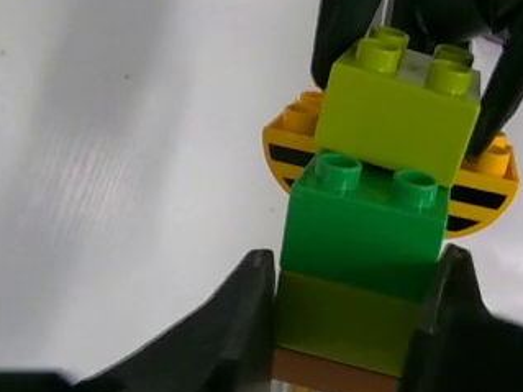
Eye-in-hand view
With y pointing up, when moving the mouse from the lime green lego seen at (400, 109) to the lime brick seen at (335, 322), is the vertical offset negative or positive?
Answer:
Negative.
Zoomed in at the top of this image and scrolling down, which of the lime green lego seen at (400, 109) or the lime brick seen at (335, 322) comes into view first?
Answer:
The lime green lego.
